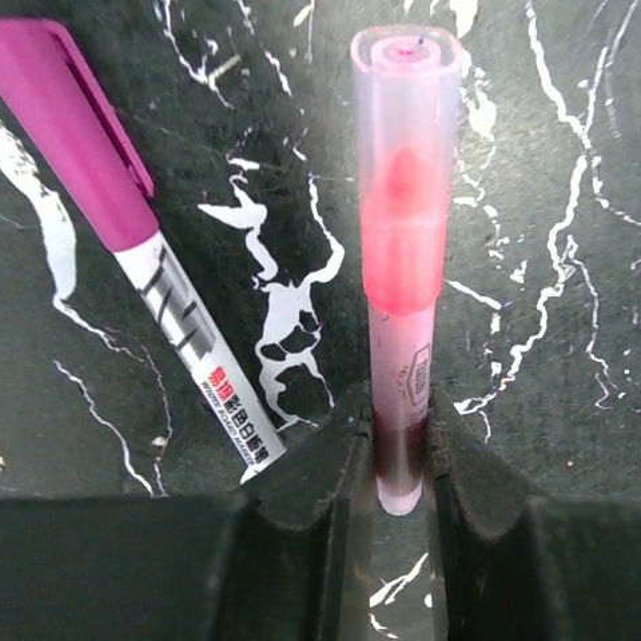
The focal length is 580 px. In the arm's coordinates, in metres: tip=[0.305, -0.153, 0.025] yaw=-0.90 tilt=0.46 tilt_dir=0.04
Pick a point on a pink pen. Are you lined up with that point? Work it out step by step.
Pink pen: pixel (409, 56)
Going straight down, the gripper lands at: (391, 377)
Offset right in the picture ~ -0.012 m, ignoring height (the point only appears right of the landing spot because of the viewpoint)
Offset up in the picture ~ 0.083 m
Picture right, in the arm's axes = (cos(yaw), sin(yaw)) = (cos(-0.90), sin(-0.90)) = (0.622, -0.783)
Picture up, in the arm's axes = (-sin(yaw), cos(yaw)) = (0.783, 0.622)
Move = offset right * picture right + offset up * picture up = -0.012 * (0.622, -0.783) + 0.083 * (0.783, 0.622) = (0.058, 0.061) m
Target = tip + move = (0.305, -0.153) + (0.058, 0.061) = (0.363, -0.092) m
Distance to move = sqrt(0.058**2 + 0.061**2) = 0.084 m
Lined up (within 0.02 m)? 0.084 >= 0.02, so no
